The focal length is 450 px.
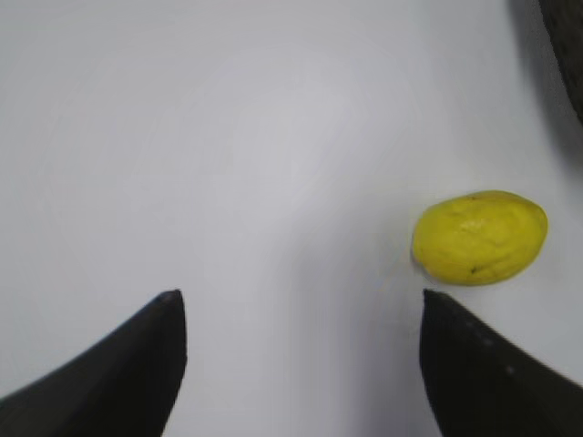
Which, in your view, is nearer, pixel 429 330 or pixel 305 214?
pixel 429 330

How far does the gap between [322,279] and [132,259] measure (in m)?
0.159

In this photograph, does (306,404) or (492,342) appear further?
(306,404)

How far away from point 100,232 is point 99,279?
0.040m

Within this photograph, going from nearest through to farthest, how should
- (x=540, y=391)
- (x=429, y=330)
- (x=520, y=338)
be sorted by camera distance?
(x=540, y=391) < (x=429, y=330) < (x=520, y=338)

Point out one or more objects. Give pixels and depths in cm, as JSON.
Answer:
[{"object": "lemon", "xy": [480, 238], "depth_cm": 27.7}]

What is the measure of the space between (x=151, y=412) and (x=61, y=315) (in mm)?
332

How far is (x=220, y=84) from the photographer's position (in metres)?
0.365

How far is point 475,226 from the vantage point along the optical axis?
10.99 inches

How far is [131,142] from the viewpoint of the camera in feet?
1.232

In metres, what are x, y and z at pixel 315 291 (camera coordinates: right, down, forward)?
(0.017, 0.067, 0.349)

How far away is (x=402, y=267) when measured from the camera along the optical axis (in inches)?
13.37

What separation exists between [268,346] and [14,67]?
1.066 ft

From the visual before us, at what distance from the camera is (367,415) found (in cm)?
34.0

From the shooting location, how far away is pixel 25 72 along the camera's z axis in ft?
1.287

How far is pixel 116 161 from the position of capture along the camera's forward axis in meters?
0.377

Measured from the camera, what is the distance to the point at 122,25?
379mm

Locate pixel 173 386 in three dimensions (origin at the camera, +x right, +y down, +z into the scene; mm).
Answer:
(-30, 44, 111)
